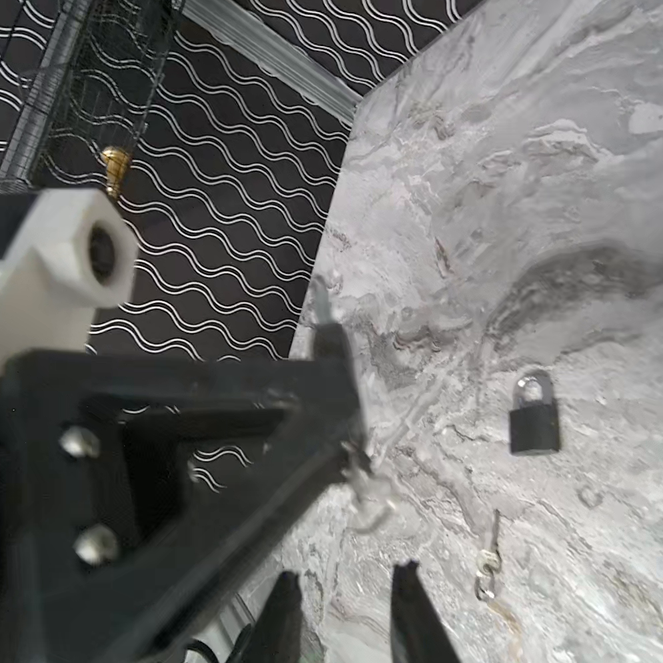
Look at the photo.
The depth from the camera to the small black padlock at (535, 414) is 29.2 cm.
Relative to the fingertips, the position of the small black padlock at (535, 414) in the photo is higher.
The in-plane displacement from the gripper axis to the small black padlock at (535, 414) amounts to 12.6 cm to the right and 8.5 cm down.
